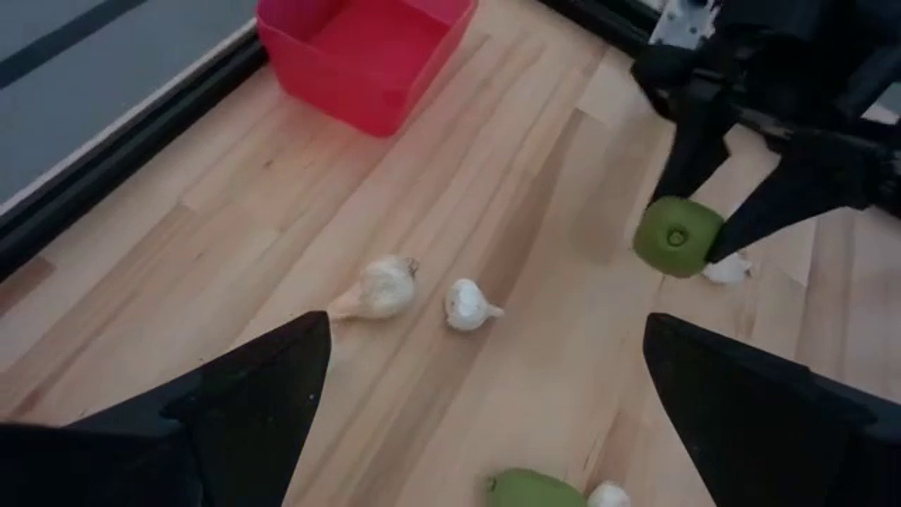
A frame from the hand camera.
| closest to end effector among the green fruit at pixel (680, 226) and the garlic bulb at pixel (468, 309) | The green fruit. |
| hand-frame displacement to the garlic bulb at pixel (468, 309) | 0.1 cm left; 8.3 cm down; 18.2 cm forward. |
